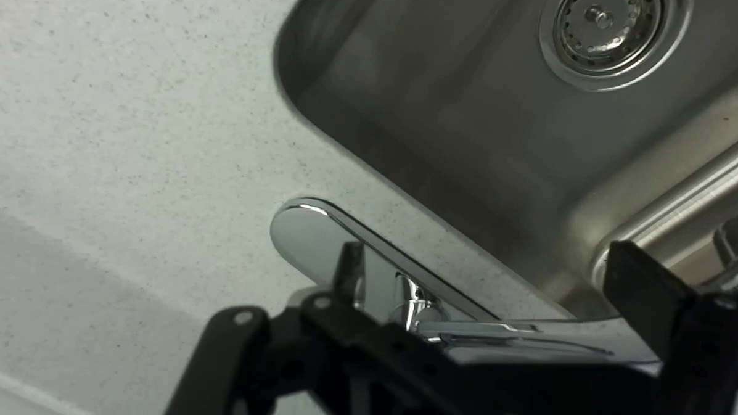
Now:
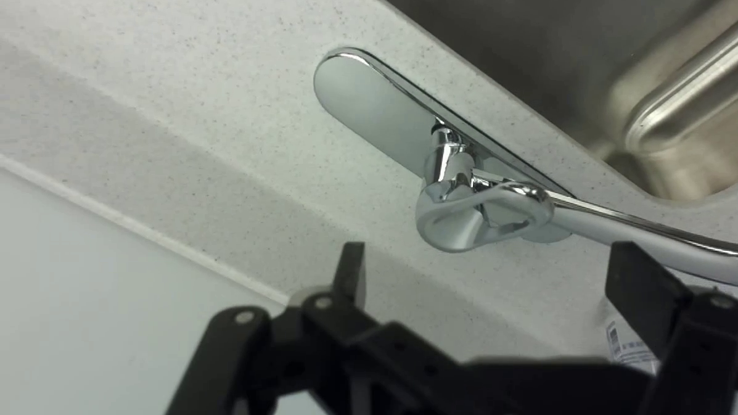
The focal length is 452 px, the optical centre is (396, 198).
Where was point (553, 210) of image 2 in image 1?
hidden
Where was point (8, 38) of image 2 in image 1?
out of view
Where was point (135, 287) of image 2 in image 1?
out of view
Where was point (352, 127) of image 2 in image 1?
[310, 276]
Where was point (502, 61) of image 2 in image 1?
[467, 195]
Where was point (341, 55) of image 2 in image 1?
[302, 205]
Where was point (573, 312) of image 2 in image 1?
out of view
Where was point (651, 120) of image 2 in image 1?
hidden
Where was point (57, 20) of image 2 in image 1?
out of view
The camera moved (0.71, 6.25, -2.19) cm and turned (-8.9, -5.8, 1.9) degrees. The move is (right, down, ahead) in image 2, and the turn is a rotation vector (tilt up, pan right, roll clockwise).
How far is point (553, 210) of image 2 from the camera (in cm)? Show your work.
Same point in image 1: hidden, so can't triangulate
Depth ≈ 28.8 cm
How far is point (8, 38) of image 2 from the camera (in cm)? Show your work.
Same point in image 1: out of view, so can't triangulate
Depth ≈ 36.8 cm
